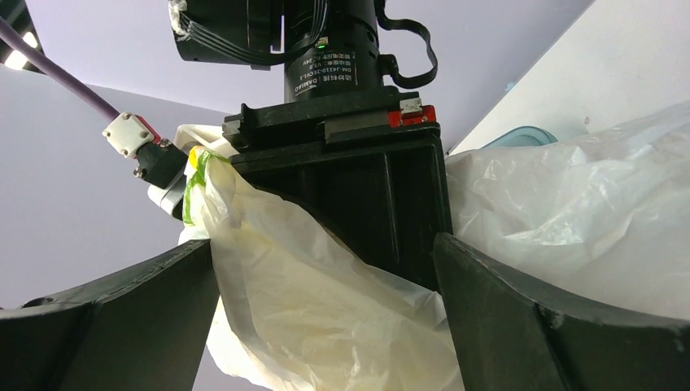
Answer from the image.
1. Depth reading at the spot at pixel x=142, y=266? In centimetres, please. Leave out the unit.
10.1
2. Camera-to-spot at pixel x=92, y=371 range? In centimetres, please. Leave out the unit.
7.1
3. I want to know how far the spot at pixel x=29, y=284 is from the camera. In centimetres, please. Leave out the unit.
56.7
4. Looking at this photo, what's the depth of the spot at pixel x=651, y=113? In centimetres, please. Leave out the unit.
45.5
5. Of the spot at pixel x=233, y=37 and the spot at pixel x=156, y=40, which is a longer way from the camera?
spot at pixel x=156, y=40
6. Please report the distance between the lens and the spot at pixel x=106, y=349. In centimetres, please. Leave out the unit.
7.5
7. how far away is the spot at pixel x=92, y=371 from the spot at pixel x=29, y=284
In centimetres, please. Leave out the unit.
68.4
